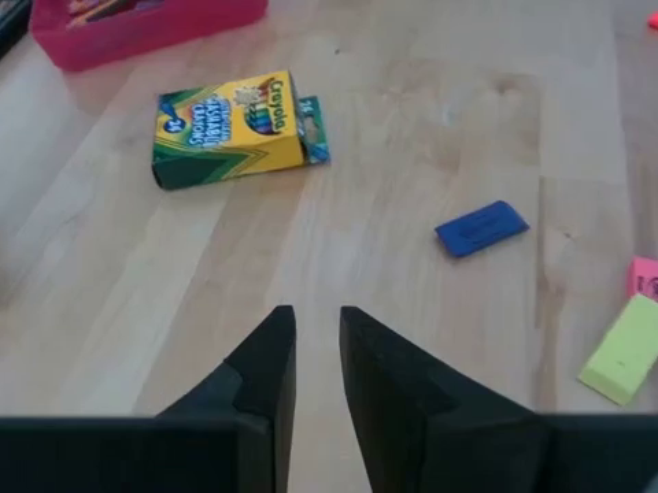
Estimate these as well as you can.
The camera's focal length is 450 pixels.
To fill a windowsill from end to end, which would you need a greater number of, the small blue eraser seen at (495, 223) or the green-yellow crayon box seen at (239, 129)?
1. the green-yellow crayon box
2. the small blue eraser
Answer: 2.
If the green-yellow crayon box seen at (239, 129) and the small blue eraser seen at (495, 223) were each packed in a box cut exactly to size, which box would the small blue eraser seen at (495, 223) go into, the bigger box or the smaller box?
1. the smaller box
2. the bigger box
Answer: 1.
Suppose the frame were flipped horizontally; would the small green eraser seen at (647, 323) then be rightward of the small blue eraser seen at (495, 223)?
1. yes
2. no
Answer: 2.
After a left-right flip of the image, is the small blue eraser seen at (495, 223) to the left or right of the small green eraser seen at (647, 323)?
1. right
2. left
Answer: 1.
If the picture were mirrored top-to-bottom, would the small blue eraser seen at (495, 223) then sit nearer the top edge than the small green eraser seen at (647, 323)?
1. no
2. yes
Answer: 1.
